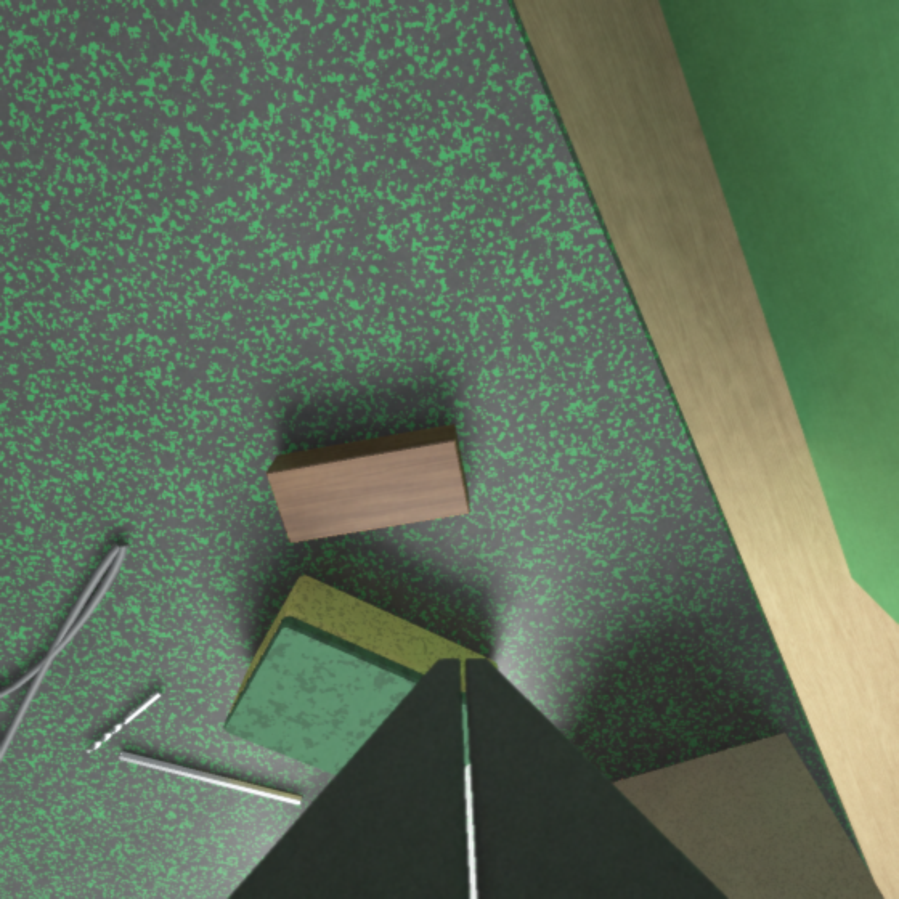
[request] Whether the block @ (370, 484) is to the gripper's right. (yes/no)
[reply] No.
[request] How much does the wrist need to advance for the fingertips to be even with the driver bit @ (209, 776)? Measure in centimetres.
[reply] 12.3
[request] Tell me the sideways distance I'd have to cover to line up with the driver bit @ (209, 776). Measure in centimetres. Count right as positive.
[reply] -10.9
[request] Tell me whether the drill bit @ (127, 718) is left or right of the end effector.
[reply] left
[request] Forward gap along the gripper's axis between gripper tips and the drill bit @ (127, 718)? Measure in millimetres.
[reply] 123
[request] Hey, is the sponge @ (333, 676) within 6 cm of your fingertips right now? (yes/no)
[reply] No.
